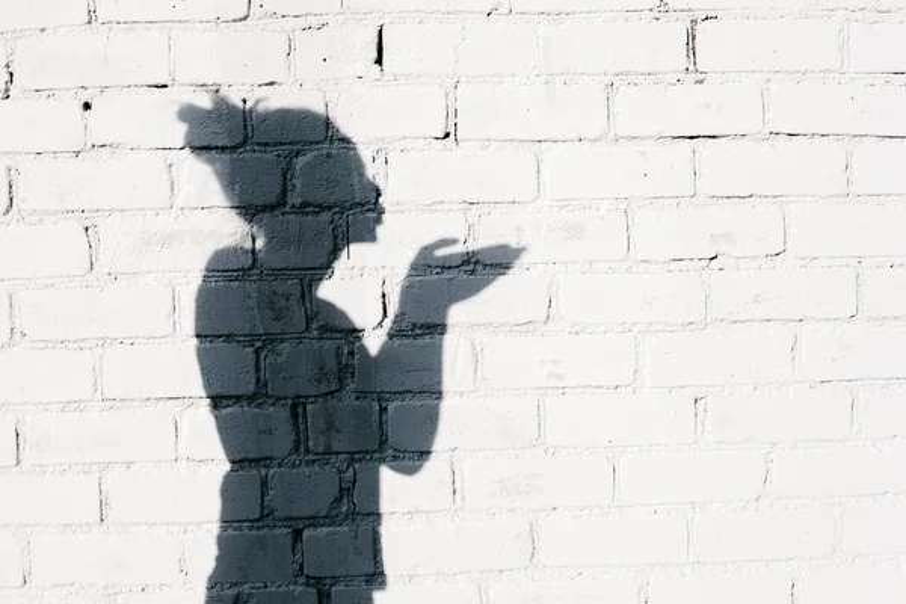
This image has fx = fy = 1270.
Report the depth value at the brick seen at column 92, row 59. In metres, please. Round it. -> 2.0
